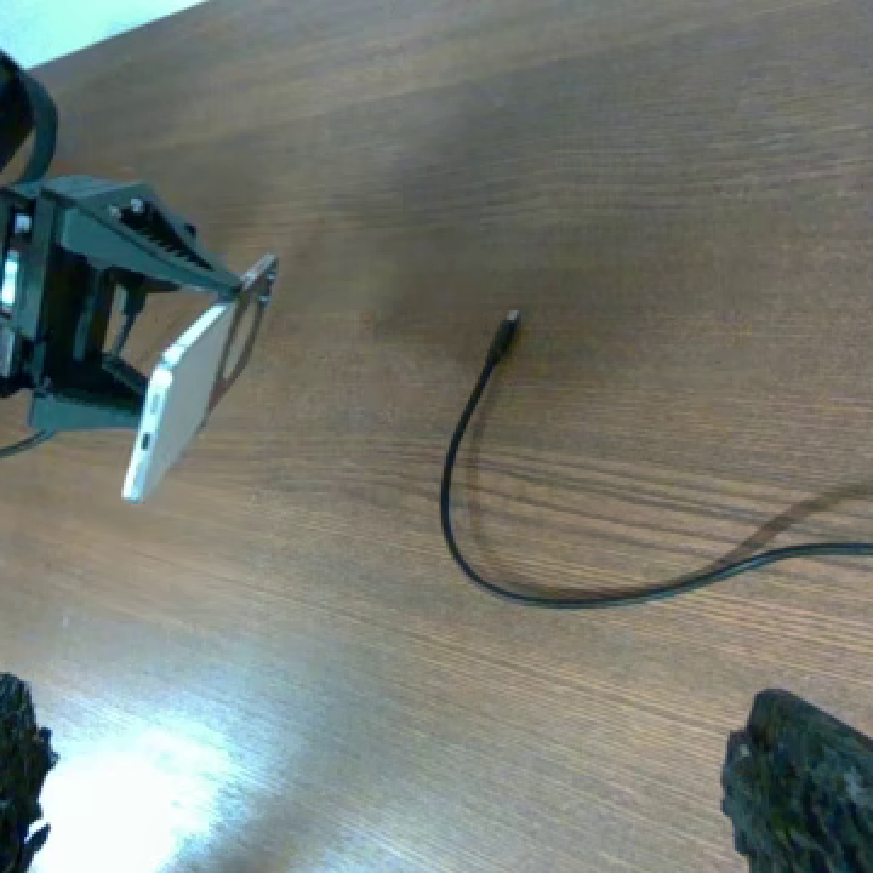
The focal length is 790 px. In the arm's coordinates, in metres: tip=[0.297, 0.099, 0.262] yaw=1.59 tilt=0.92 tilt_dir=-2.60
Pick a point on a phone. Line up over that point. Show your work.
Phone: pixel (200, 367)
Spot straight below the gripper: (778, 715)
Gap right in the picture ≈ -0.183 m
Gap up in the picture ≈ 0.138 m
Picture right, in the arm's axes = (cos(yaw), sin(yaw)) = (cos(1.59), sin(1.59)) = (-0.019, 1.000)
Picture up, in the arm's axes = (-sin(yaw), cos(yaw)) = (-1.000, -0.019)
Move = gap right × picture right + gap up × picture up = -0.183 × (-0.019, 1.000) + 0.138 × (-1.000, -0.019) = (-0.135, -0.186) m
Target = tip + move = (0.297, 0.099) + (-0.135, -0.186) = (0.162, -0.087) m
Length of the move = √((-0.135)² + (-0.186)²) = 0.230 m
Already lined up (within 0.02 m)? 0.230 ≥ 0.02, so no
